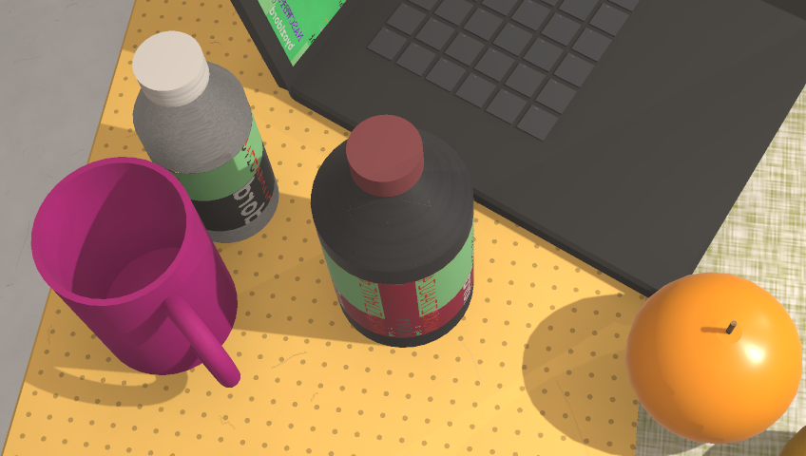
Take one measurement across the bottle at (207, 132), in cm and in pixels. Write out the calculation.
Real size ≈ 5.0 cm
Endpoints: (151, 161), (251, 111)
Apparent size = √((251 - 151)² + (161 - 111)²) = 112 px
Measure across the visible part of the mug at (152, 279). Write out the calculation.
Real size ≈ 6.8 cm
Endpoints: (79, 318), (215, 246)
Apparent size = √((215 - 79)² + (318 - 246)²) = 154 px
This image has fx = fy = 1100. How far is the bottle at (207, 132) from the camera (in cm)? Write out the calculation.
Distance = focal length × real size / apparent size = 1100 × 5.0 / 112 = 49.1 cm
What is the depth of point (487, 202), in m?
0.565
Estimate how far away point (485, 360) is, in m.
0.538
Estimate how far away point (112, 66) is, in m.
1.368
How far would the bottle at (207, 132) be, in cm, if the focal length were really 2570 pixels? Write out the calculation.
Distance = focal length × real size / apparent size = 2570 × 5.0 / 112 = 114.7 cm
